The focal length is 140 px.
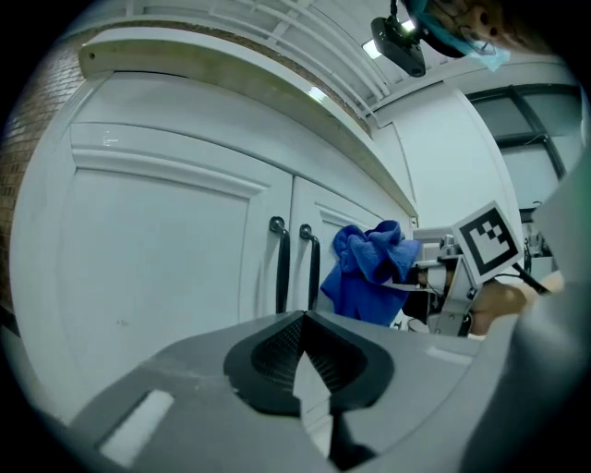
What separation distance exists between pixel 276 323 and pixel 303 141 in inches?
8.74

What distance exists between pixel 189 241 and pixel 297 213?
0.118 m

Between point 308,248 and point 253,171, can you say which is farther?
point 308,248

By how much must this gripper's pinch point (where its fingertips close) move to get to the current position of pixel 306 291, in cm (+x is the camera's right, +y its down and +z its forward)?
(-0.1, 0.9, 5.5)

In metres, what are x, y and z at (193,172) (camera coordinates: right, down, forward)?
(-0.098, -0.063, 0.101)

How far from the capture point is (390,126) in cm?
133.7

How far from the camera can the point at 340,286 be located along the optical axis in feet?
0.608

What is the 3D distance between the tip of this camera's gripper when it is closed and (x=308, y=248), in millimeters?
76

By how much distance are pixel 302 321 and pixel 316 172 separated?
0.615ft

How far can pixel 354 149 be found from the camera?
224 millimetres

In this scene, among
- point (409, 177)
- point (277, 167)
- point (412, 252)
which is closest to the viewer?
point (412, 252)

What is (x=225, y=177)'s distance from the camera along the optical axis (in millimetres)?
120

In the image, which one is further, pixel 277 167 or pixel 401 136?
pixel 401 136

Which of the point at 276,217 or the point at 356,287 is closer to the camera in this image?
the point at 276,217

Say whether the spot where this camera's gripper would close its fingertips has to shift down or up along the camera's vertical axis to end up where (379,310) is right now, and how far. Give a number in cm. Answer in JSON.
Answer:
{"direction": "down", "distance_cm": 3.8}

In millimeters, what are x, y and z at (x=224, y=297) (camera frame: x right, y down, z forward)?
(-72, 54, 117)

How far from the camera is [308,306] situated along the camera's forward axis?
0.148m

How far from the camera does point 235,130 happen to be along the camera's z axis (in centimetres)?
12.1

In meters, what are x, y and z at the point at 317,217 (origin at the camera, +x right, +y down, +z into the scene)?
(0.022, -0.032, 0.186)

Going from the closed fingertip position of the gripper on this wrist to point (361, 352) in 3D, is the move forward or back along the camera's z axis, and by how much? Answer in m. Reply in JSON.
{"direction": "back", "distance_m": 0.058}

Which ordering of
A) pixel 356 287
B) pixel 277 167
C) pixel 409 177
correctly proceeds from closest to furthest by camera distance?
1. pixel 277 167
2. pixel 356 287
3. pixel 409 177

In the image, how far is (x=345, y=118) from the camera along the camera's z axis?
0.584 ft

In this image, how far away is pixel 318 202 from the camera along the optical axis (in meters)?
0.188

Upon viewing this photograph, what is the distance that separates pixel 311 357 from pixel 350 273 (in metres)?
0.120

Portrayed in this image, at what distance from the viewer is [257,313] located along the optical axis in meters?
0.131

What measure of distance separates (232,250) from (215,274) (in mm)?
27

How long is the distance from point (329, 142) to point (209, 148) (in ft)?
0.635
